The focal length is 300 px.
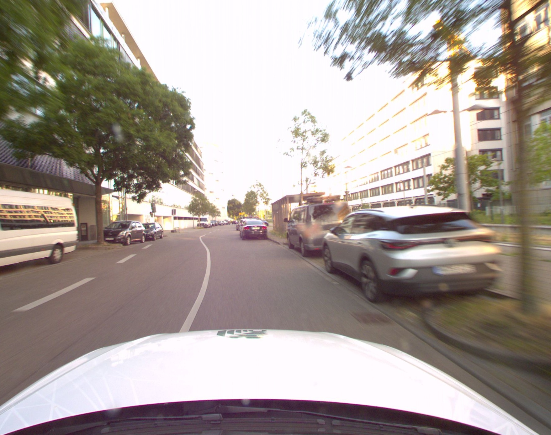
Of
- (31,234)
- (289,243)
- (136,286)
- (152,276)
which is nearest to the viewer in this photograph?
(136,286)

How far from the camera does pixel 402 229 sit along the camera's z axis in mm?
4966

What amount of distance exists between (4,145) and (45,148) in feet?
13.4

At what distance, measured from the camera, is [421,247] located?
15.9 feet

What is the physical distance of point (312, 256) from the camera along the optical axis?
11.4m

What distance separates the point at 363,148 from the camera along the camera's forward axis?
75042mm

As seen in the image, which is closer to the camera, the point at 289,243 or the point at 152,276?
the point at 152,276

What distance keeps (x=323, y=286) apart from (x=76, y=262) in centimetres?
972

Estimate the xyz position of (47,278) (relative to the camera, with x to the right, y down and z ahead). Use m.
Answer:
(-6.34, 1.68, 7.75)

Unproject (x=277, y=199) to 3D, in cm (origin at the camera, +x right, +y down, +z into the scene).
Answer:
(7, -143, 2450)

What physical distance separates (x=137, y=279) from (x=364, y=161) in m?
73.4

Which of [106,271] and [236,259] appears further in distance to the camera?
[236,259]

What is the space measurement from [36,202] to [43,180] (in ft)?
24.4

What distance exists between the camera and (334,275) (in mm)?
7821

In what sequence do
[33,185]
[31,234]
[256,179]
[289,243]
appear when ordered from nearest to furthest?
[31,234] < [289,243] < [33,185] < [256,179]

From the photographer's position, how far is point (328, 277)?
776cm

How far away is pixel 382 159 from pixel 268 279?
65551mm

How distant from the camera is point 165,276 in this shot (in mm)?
7766

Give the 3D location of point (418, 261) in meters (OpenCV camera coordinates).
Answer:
(2.08, 0.64, 4.80)

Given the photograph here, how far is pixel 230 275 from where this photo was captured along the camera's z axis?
26.1ft

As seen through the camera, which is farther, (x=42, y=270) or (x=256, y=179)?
(x=256, y=179)

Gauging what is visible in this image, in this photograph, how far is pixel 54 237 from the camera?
10341mm

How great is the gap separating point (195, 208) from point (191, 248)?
133ft
